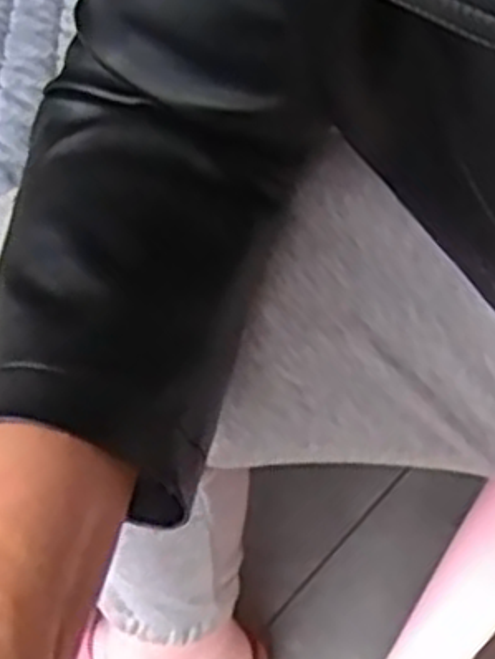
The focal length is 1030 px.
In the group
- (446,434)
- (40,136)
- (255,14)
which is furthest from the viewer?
(446,434)

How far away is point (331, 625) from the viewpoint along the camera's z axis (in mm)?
848

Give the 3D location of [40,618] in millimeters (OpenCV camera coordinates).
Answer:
(-56, 79, 279)

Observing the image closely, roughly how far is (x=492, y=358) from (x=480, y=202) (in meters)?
0.17

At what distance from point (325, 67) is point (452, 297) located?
166 millimetres

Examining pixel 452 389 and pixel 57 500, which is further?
pixel 452 389

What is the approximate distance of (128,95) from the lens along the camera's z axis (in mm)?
377

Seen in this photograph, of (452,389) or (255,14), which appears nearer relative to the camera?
(255,14)

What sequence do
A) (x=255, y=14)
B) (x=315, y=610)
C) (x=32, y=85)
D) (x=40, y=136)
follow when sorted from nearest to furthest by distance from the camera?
1. (x=255, y=14)
2. (x=40, y=136)
3. (x=32, y=85)
4. (x=315, y=610)

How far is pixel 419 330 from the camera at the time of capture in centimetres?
46.2

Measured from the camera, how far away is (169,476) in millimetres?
346

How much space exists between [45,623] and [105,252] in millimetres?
123

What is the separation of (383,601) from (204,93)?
605 millimetres

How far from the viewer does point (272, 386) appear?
45.1cm

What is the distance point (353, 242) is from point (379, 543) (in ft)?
1.68

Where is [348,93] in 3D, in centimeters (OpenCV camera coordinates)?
(3.2, -7.6, 33.3)

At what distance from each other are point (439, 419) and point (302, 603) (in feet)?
1.38

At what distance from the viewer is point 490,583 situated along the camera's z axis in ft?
1.94

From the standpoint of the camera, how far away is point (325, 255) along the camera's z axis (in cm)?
44.8

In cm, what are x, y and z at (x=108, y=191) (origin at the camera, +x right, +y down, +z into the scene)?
(-4.8, -4.8, 35.5)

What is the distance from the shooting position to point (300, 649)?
2.706 ft

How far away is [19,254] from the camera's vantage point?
35.0 centimetres

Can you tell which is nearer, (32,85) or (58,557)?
(58,557)
